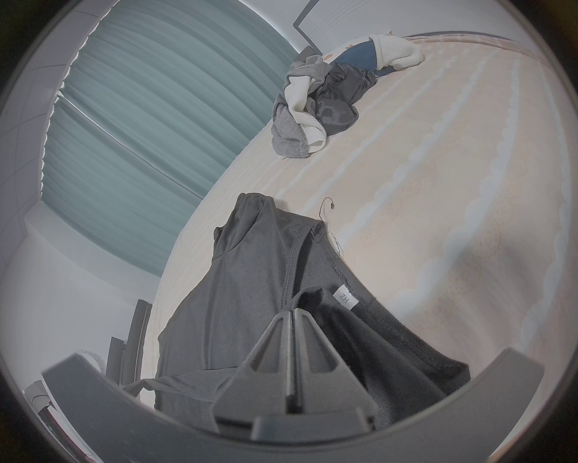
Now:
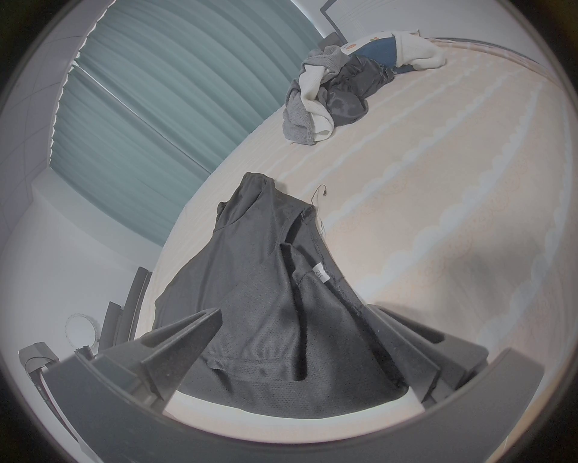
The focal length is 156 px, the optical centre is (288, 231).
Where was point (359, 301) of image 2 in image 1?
[399, 323]
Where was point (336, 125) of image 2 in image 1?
[328, 134]
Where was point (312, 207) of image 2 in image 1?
[321, 223]
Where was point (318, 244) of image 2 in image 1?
[337, 263]
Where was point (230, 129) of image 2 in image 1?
[217, 153]
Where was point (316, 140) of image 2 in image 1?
[310, 152]
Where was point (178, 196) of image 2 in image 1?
[171, 225]
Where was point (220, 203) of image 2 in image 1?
[216, 229]
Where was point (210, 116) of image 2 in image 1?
[197, 142]
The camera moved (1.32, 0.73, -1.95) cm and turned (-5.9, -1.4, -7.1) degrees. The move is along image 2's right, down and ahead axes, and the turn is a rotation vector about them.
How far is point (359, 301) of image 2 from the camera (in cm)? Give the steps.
In image 1: (399, 323)
Lens distortion: too large to triangulate
Estimated depth: about 10.0 cm
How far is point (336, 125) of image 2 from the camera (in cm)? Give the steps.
In image 1: (328, 134)
Lens distortion: too large to triangulate
Estimated depth: about 25.4 cm
